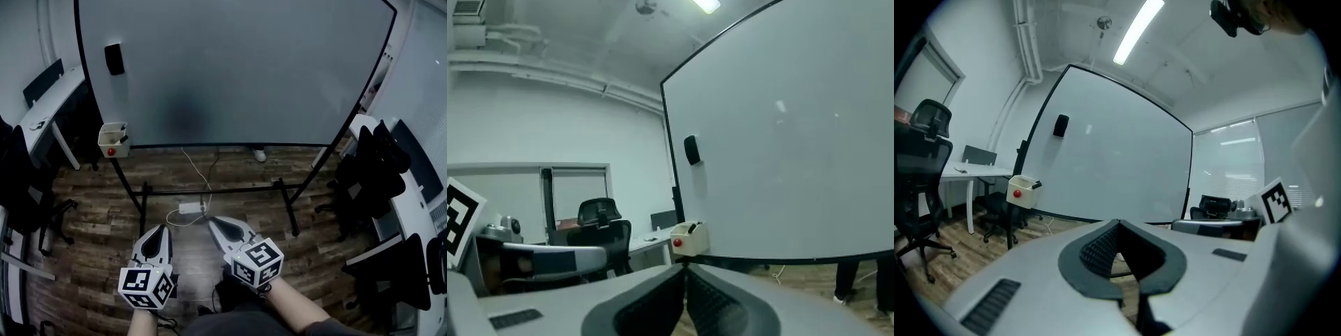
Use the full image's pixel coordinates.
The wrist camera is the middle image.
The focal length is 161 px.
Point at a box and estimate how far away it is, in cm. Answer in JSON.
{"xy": [688, 237], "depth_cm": 55.8}
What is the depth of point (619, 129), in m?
2.31
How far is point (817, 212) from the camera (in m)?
0.36
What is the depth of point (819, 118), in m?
0.34
